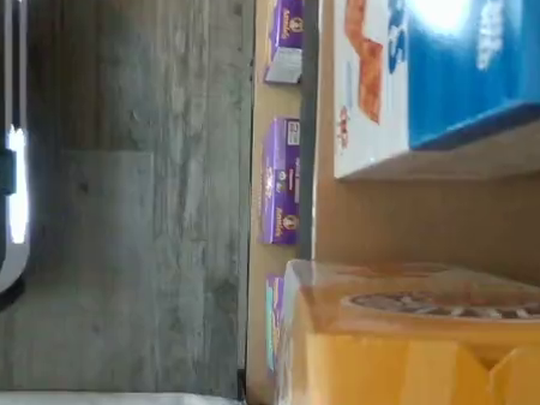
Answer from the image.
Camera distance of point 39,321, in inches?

41 in

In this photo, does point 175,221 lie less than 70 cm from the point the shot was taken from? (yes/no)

no

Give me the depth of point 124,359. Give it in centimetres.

106 cm

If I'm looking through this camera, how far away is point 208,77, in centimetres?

109 cm

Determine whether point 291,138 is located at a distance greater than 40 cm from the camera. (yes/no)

yes

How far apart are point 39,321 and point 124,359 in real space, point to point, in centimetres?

13 cm

